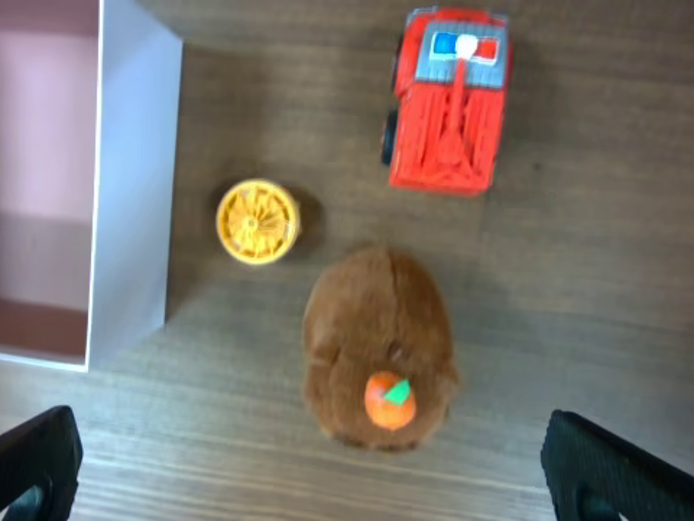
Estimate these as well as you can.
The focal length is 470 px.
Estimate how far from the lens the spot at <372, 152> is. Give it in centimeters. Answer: 29.8 centimeters or so.
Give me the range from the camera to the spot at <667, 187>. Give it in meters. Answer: The depth is 0.292 meters.
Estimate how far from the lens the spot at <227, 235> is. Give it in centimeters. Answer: 28.5 centimeters or so.
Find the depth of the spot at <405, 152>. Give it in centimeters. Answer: 23.2 centimeters or so.
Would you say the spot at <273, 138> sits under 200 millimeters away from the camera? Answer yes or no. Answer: no
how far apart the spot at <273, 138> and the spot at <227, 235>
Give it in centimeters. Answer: About 7.0 centimeters apart.
